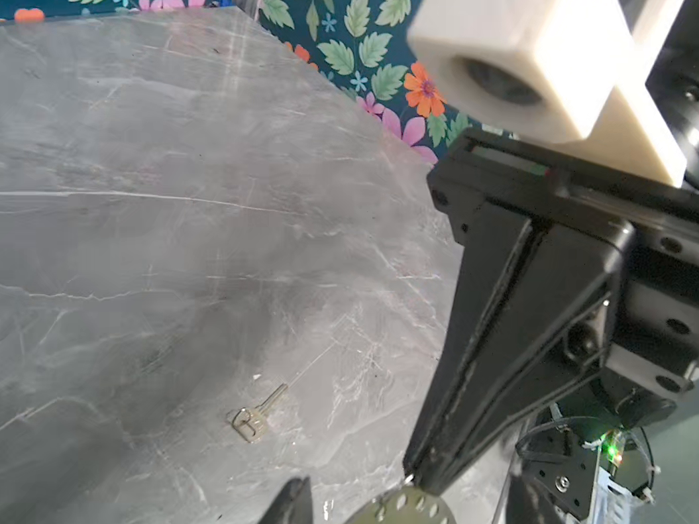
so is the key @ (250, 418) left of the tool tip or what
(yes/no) yes
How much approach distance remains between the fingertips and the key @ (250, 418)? 19.5 centimeters
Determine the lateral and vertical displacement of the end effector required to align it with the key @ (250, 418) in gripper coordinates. left by 12.3 centimeters, then down by 17.9 centimeters
